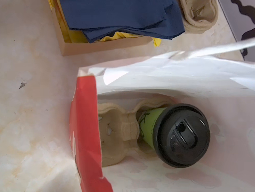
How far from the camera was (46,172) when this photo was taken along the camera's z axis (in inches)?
11.76

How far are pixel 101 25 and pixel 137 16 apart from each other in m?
0.085

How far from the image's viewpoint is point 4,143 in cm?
27.5

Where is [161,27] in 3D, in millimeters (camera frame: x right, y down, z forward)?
(63, -121, 354)

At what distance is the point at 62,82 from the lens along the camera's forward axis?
0.334m

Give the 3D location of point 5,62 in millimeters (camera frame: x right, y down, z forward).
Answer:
(-219, -56, 295)

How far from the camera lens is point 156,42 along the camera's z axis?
37.9cm

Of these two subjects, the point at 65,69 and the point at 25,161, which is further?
the point at 65,69

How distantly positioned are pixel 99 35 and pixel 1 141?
244 mm

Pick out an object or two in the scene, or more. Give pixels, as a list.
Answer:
- brown pulp carrier (113, 138)

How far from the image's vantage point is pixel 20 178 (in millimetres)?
279

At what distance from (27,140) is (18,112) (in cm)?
4.9

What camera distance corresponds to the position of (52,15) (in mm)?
331

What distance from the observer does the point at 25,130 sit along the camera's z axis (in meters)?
0.293

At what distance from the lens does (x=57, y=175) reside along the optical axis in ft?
1.004

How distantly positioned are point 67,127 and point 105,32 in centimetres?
18.0

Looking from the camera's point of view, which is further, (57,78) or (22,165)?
(57,78)

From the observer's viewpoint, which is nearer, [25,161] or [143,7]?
[25,161]
